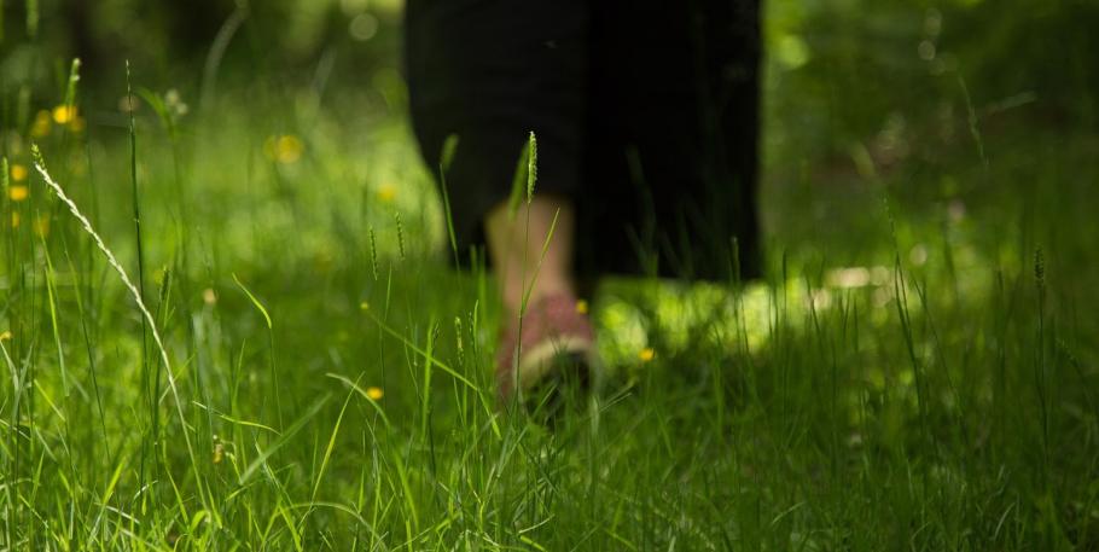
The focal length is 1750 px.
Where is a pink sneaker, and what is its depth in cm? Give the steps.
Position in the image: (545, 346)
Edges: (496, 384), (585, 314)
Size in the image = √((585 - 496)² + (384 - 314)²) = 113 px
True size ≈ 11.0 cm
Distance = focal length × true size / size in the image = 1750 × 11.0 / 113 = 170.4 cm
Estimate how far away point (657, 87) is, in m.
2.049
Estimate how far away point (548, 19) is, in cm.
182.0
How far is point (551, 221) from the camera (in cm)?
183.8
